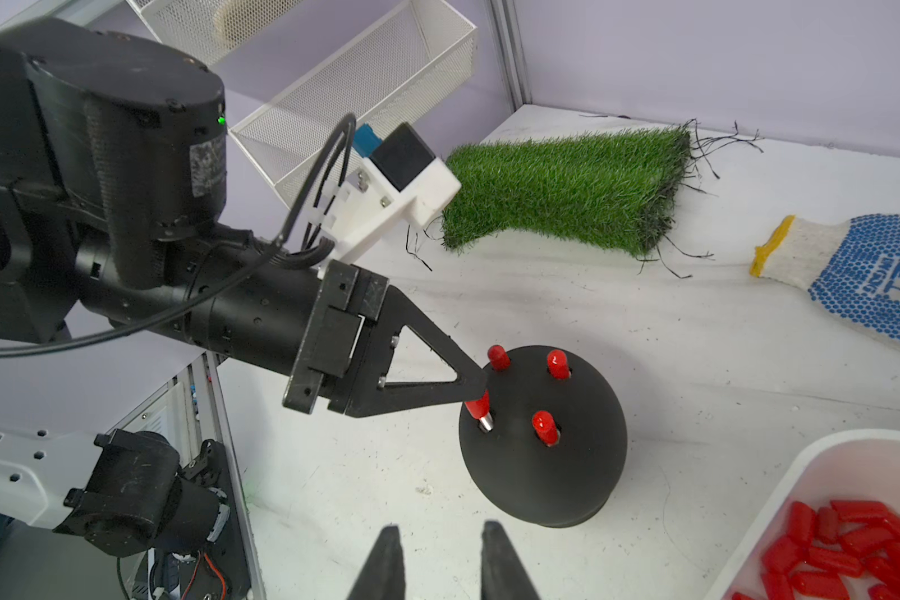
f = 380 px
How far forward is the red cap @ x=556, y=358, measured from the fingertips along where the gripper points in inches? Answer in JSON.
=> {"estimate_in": 5.5}
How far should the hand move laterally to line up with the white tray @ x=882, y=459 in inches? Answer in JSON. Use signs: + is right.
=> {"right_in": 9.8}
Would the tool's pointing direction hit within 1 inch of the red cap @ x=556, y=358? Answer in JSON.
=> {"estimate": false}
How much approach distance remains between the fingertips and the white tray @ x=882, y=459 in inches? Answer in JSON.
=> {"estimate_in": 3.9}
